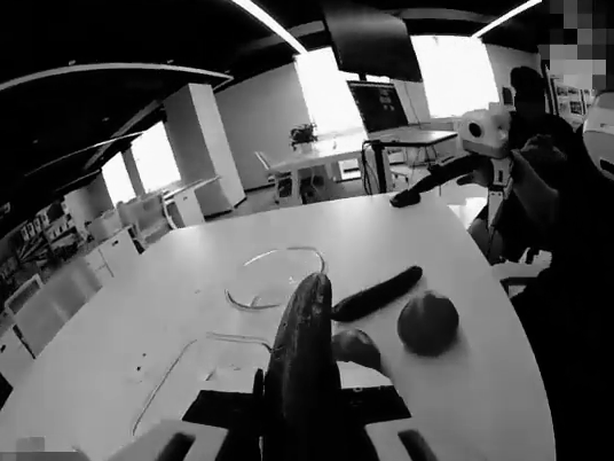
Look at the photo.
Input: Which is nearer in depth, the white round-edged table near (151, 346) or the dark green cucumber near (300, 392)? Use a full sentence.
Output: Of the white round-edged table near (151, 346) and the dark green cucumber near (300, 392), nearest the camera position is the dark green cucumber.
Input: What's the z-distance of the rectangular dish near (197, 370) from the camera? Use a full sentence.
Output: In this image, the depth of the rectangular dish near (197, 370) is roughly 1.0 ft.
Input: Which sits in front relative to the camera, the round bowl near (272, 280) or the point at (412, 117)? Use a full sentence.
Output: Between the round bowl near (272, 280) and the point at (412, 117), the one more in the foreground is the round bowl near (272, 280).
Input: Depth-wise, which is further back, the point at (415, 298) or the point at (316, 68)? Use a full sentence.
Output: Given the point at (415, 298) and the point at (316, 68), the farther one from the lens is the point at (316, 68).
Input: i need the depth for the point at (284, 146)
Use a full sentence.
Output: The camera is separated from the point at (284, 146) by 15.0 ft.
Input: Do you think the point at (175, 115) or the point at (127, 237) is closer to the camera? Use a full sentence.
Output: Between the point at (175, 115) and the point at (127, 237), the one closer to the camera is the point at (127, 237).
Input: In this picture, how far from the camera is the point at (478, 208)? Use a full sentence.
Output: The distance between the lens and the point at (478, 208) is 7.0 ft.
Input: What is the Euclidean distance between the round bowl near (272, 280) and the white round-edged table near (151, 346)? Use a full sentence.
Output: From the round bowl near (272, 280) to the white round-edged table near (151, 346) it is 0.9 ft.
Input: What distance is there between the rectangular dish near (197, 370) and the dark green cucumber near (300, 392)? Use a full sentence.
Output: As the crow flies, the rectangular dish near (197, 370) to the dark green cucumber near (300, 392) is 1.0 ft.
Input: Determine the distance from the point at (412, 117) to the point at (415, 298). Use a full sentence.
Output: The point at (412, 117) and the point at (415, 298) are 15.0 ft apart.
